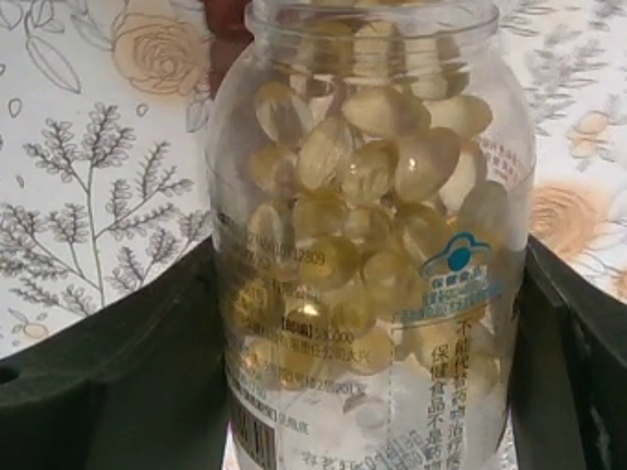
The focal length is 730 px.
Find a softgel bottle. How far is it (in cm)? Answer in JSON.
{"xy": [373, 148], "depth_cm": 9.8}
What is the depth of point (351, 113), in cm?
9.8
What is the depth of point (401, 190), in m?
0.099
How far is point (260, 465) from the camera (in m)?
0.117
